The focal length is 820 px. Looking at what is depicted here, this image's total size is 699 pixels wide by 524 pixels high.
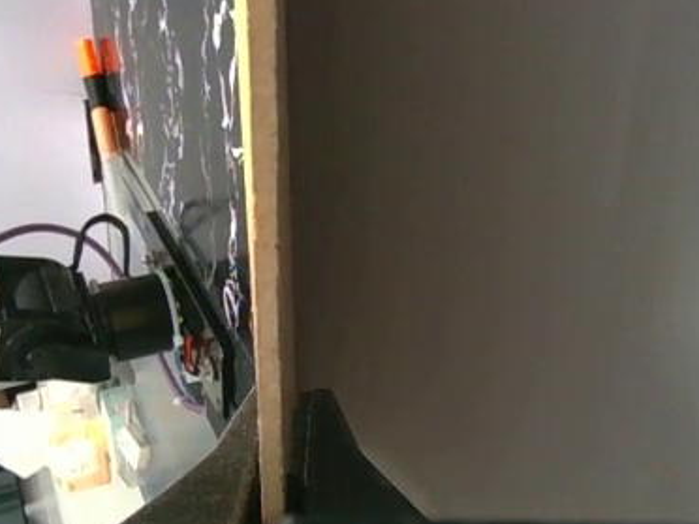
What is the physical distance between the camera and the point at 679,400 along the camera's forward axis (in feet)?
0.620

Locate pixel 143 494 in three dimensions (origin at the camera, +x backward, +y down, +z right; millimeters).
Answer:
(-1085, 317, -280)

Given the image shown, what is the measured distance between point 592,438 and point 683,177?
0.078 metres

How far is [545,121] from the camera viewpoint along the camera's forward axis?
20.5 cm

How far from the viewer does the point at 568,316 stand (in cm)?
21.5

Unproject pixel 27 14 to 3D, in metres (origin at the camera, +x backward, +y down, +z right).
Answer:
(-0.754, -0.227, -0.297)

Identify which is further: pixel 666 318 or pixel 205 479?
pixel 666 318

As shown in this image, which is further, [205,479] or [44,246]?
[44,246]

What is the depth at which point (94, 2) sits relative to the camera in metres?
0.734

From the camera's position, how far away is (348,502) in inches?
3.42

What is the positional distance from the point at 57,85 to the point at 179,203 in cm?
29.4

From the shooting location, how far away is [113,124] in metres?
0.744

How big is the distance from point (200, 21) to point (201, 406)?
31.9 centimetres

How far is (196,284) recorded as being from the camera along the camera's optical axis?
1.968ft

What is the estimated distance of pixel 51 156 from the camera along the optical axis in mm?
841

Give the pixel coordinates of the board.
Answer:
(262, 128)

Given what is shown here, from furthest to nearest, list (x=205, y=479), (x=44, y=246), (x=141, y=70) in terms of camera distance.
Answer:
(x=44, y=246) > (x=141, y=70) > (x=205, y=479)
